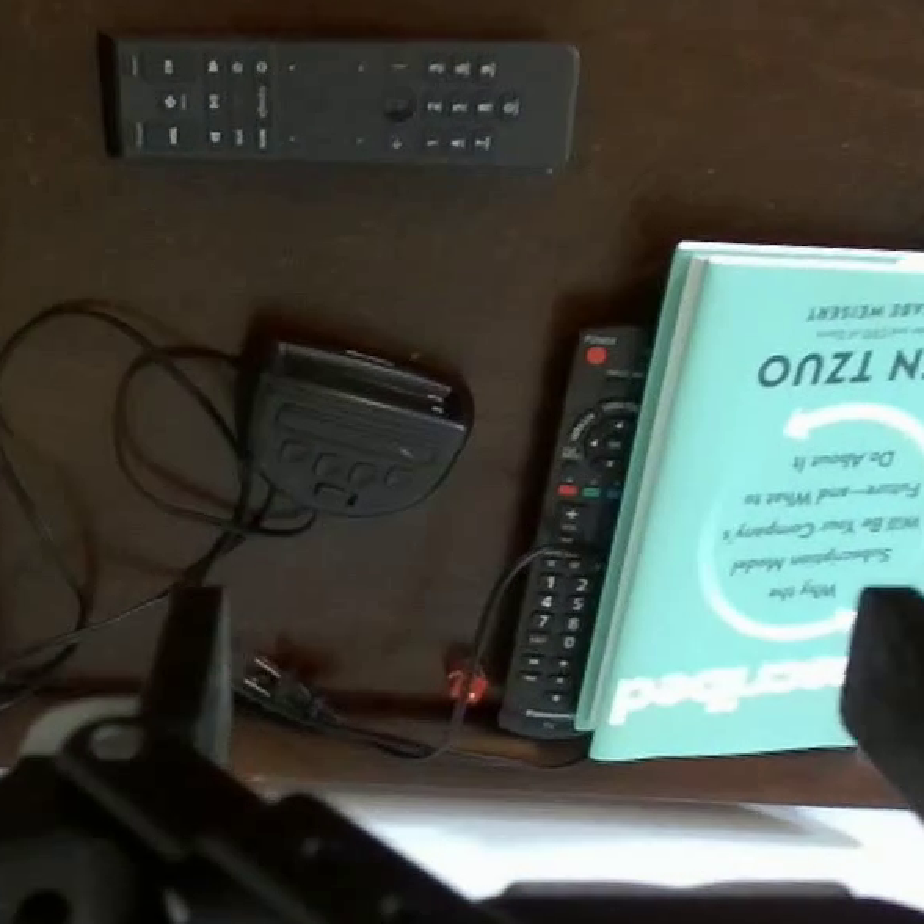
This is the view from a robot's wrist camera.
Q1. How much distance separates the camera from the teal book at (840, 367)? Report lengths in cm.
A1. approx. 46.4 cm

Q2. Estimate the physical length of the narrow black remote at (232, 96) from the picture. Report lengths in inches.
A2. approx. 6.9 in

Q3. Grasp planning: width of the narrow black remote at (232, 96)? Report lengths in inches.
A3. approx. 1.7 in

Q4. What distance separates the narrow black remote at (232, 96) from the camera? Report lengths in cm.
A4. approx. 43.4 cm

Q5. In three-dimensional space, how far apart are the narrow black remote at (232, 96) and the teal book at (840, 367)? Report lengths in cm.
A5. approx. 26.3 cm

